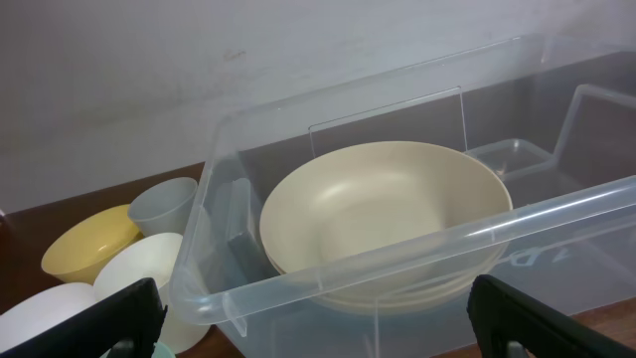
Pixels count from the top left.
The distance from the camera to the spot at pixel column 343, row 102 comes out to 38.0 cm.
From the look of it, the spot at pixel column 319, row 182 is 34.2 cm from the camera.
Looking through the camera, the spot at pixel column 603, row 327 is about 22.2 cm away.
